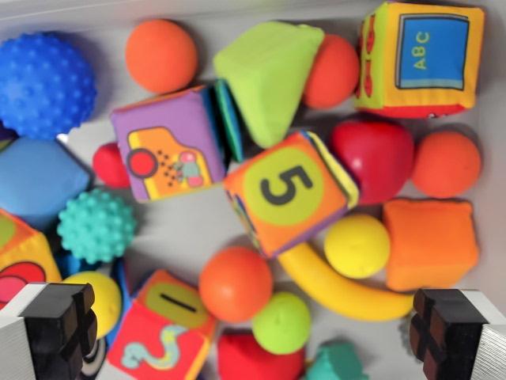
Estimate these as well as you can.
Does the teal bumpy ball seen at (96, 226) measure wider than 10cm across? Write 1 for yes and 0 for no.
0
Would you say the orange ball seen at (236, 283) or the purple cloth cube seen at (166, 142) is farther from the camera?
orange ball
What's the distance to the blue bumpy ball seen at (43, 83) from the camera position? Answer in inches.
12.1
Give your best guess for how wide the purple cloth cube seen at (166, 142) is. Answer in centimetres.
7.9
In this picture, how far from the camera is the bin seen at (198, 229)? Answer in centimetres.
42.1
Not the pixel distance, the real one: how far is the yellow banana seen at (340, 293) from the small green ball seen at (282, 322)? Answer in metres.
0.065
